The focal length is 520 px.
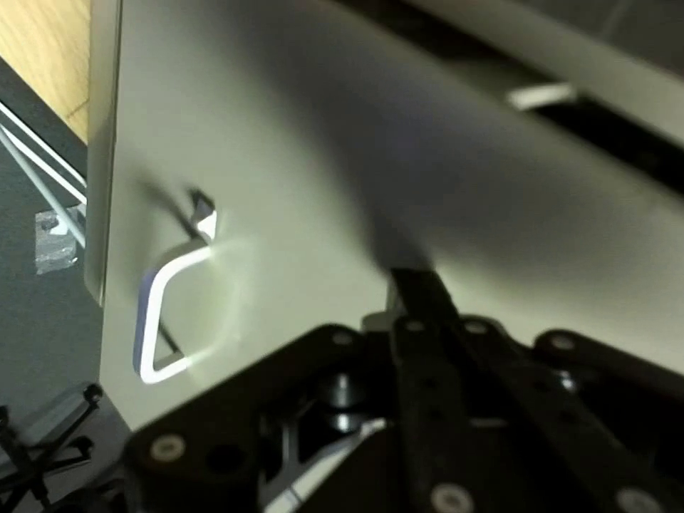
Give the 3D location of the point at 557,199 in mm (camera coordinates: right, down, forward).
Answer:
(58, -15, 146)

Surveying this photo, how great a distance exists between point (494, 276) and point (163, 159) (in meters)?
0.18

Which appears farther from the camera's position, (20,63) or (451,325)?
(20,63)

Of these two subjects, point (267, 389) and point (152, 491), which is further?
point (267, 389)

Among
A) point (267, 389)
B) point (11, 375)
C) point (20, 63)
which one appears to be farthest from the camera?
point (11, 375)

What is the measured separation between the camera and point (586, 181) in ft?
0.46

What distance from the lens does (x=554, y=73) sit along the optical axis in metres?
0.17

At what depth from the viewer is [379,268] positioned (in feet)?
0.65

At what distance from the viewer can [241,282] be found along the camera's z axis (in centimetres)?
26.2

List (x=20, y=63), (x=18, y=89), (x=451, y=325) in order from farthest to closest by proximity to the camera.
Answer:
(x=18, y=89), (x=20, y=63), (x=451, y=325)

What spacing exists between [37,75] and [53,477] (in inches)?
102.32

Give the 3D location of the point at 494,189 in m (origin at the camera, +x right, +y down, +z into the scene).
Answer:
(0.045, -0.020, 0.157)

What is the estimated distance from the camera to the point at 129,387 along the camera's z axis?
1.342ft

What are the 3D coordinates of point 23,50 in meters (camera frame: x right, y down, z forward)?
(-0.224, -0.145, 0.355)

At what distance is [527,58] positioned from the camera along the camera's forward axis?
0.579 ft

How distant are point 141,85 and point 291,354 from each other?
0.21 m

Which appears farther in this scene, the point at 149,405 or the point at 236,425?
the point at 149,405

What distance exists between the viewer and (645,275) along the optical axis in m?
0.14

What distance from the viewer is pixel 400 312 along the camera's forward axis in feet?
0.48

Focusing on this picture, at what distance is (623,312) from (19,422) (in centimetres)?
257.9

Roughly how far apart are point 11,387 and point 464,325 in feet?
7.65

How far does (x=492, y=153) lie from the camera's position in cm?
15.4
